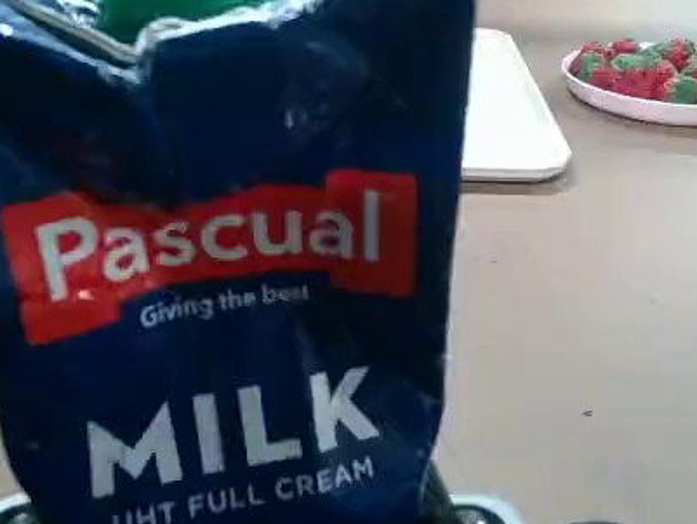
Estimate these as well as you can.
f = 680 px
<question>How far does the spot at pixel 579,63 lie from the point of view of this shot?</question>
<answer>617 mm from the camera.</answer>
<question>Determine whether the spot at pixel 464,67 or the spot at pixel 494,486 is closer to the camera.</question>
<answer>The spot at pixel 464,67 is closest.</answer>
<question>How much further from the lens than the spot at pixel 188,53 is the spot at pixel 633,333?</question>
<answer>By about 265 mm.</answer>
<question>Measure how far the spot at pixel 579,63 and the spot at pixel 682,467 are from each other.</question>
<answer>Roughly 443 mm.</answer>
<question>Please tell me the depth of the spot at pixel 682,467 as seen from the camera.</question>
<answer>The depth is 268 mm.</answer>
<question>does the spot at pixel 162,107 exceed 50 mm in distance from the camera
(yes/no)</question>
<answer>yes</answer>
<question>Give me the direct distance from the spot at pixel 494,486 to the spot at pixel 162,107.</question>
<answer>Looks like 225 mm.</answer>
